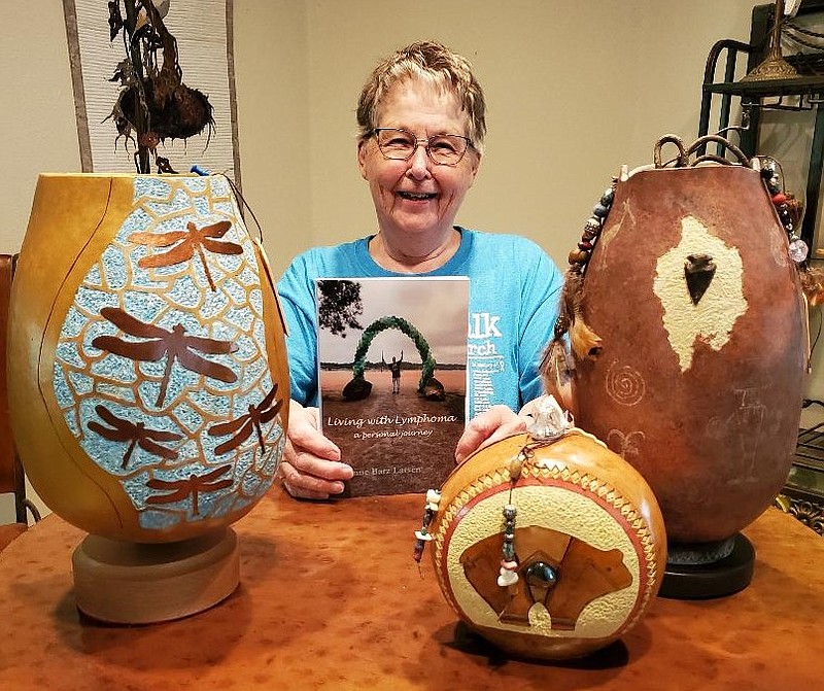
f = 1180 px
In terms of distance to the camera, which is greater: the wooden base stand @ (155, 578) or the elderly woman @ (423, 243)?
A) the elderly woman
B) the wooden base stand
A
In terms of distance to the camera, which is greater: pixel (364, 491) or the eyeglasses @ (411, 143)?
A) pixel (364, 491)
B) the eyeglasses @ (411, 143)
B
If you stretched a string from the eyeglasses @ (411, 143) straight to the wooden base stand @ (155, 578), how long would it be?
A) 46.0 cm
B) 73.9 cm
B
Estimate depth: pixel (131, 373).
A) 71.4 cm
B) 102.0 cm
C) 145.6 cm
B
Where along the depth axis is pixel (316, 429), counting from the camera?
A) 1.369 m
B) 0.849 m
A
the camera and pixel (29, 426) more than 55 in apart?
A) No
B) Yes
A
